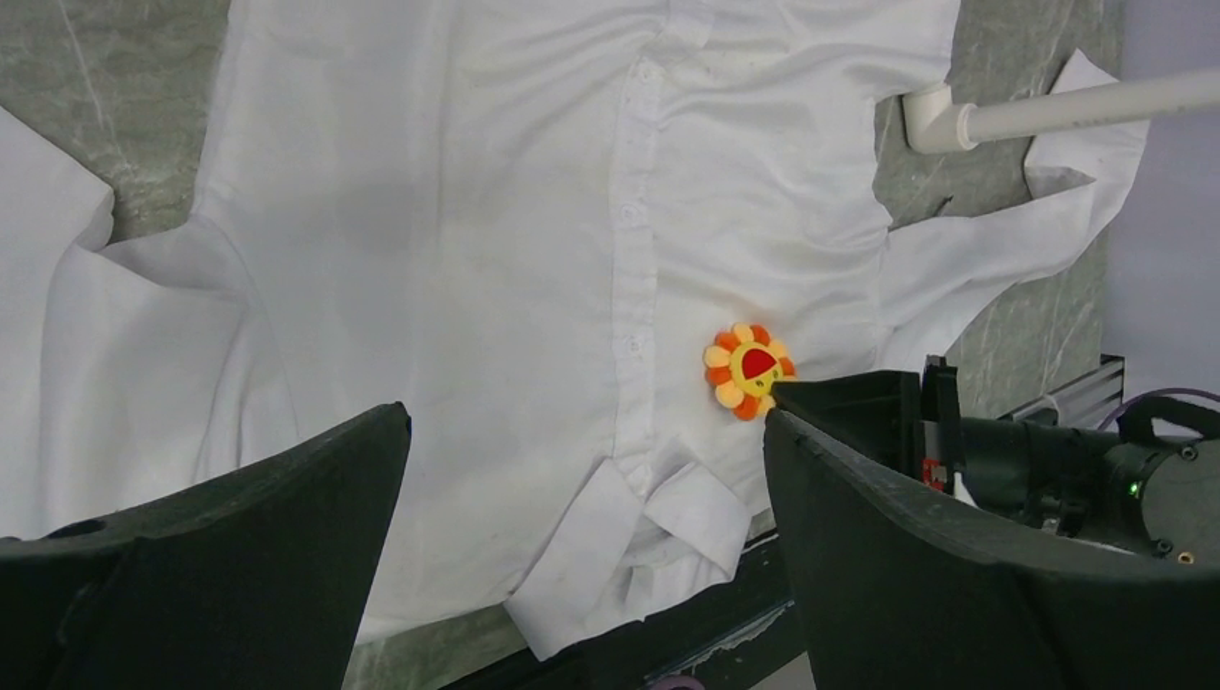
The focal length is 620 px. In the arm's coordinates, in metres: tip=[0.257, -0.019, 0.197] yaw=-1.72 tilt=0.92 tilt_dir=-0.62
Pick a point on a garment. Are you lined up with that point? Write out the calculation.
Garment: at (527, 186)
Spot straight below the gripper: (408, 352)
Error right in the image ≈ 0.065 m
Error up in the image ≈ 0.086 m
Image right, in the arm's axes = (cos(yaw), sin(yaw)) = (cos(-1.72), sin(-1.72)) = (-0.149, -0.989)
Image up, in the arm's axes = (-sin(yaw), cos(yaw)) = (0.989, -0.149)
Move = error right · image right + error up · image up = 0.065 · (-0.149, -0.989) + 0.086 · (0.989, -0.149) = (0.075, -0.077) m
Target = tip + move = (0.257, -0.019) + (0.075, -0.077) = (0.332, -0.096) m
Length of the move = √(0.075² + (-0.077)²) = 0.107 m
Lined up (within 0.02 m)? 0.107 ≥ 0.02, so no
